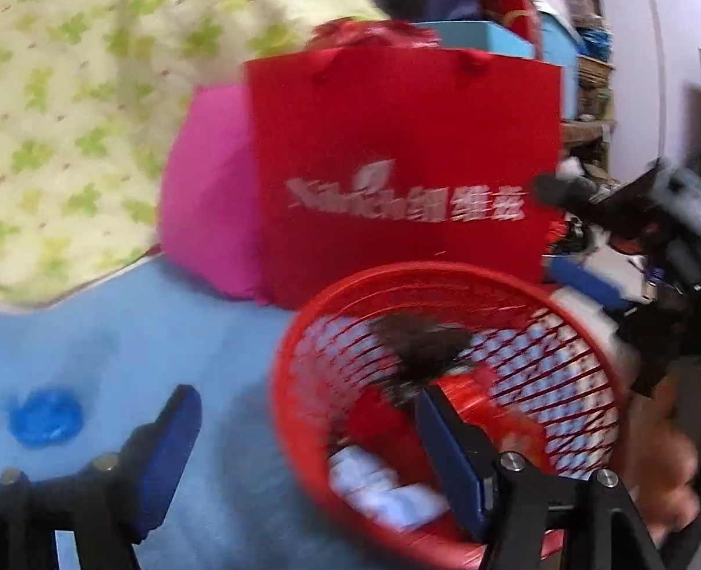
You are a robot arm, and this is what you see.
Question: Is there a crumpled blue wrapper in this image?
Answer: yes

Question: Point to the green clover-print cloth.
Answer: (45, 90)

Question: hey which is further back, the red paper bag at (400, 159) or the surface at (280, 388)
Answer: the red paper bag at (400, 159)

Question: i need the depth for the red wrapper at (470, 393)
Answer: ~23.7 cm

